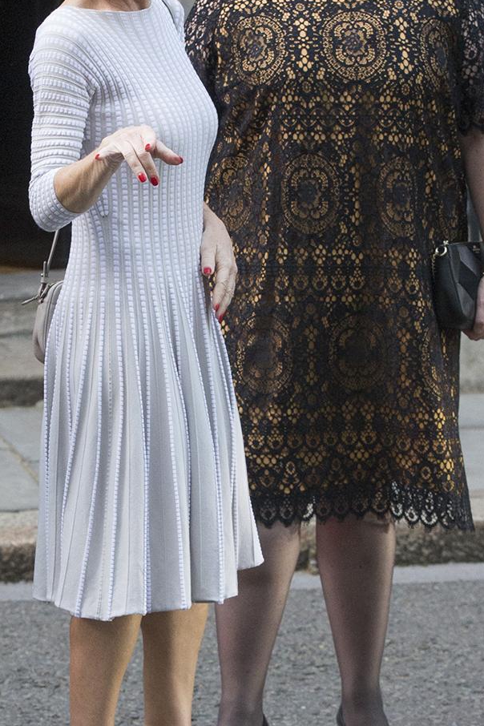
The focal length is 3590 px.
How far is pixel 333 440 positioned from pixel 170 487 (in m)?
1.00

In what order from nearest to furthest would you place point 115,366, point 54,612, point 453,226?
point 115,366 → point 453,226 → point 54,612

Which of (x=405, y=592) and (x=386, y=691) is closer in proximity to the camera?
(x=386, y=691)

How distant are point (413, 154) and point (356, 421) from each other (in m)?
0.53

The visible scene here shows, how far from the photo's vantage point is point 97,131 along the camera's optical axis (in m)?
5.85

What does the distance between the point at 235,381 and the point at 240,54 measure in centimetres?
64

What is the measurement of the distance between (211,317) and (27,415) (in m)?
6.54

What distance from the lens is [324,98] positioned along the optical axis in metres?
6.72

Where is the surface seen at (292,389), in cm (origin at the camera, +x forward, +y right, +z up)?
(686, 10, -5)

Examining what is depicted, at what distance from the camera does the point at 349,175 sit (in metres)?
6.77

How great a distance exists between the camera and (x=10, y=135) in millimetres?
14997

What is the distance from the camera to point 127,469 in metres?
5.89

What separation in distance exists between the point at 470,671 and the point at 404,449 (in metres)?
1.36

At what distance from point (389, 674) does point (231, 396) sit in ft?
6.71

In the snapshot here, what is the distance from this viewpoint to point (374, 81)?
6695 mm

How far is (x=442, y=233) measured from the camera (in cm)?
692

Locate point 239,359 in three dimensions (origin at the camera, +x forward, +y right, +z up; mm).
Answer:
(6932, -5, 7)

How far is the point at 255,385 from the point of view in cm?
689

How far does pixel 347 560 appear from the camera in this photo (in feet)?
22.7

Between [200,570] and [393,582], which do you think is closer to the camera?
[200,570]

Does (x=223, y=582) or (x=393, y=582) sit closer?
(x=223, y=582)

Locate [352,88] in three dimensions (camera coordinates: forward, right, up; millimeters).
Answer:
(6706, 206, 513)

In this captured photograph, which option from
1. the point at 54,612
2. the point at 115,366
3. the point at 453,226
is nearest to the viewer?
the point at 115,366
